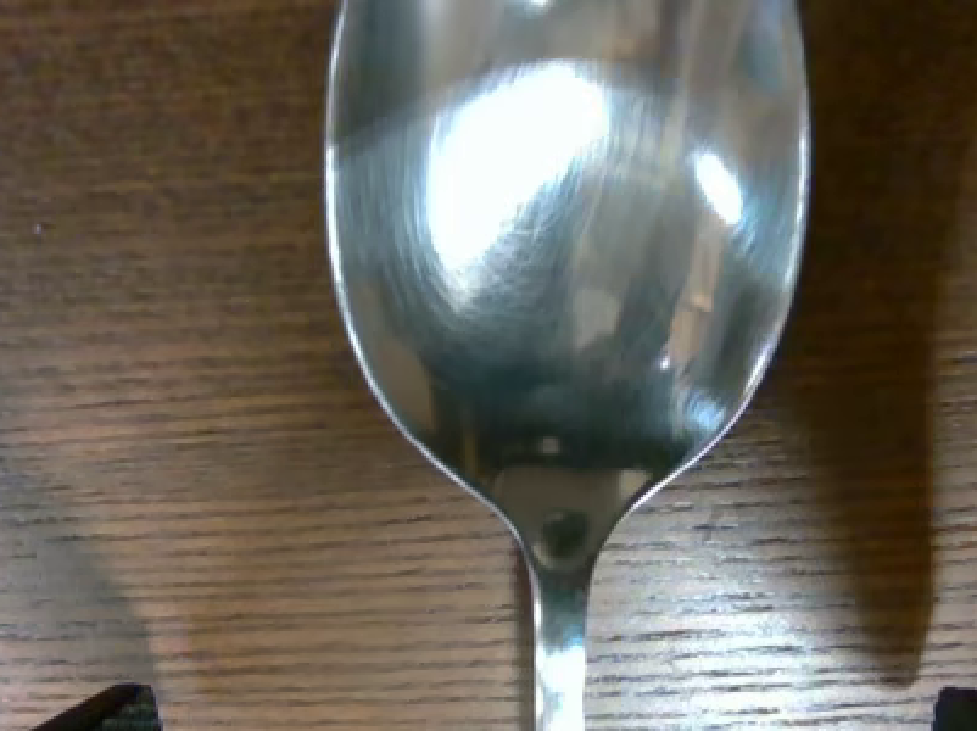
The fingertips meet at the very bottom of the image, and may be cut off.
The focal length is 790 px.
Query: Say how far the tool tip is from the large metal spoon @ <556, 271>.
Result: 2.2 inches
